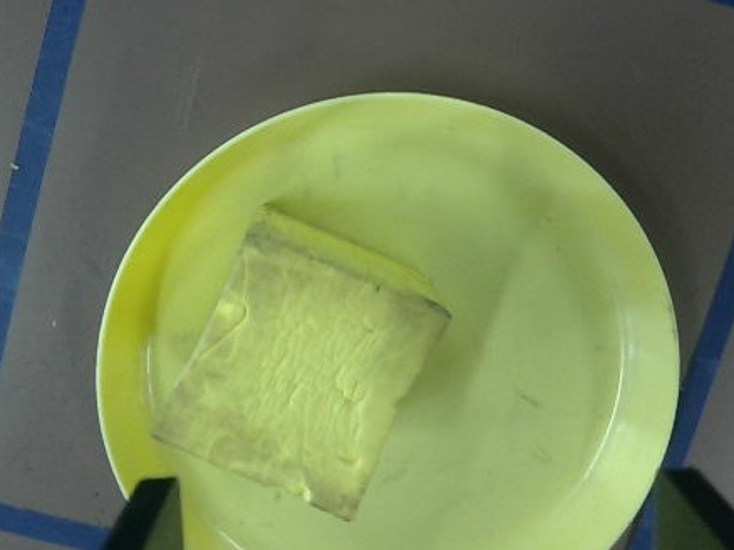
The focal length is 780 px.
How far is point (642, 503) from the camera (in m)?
0.277
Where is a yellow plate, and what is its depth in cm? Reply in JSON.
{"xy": [523, 453], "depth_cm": 26.8}
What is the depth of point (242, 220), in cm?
25.2
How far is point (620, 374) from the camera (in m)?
0.263
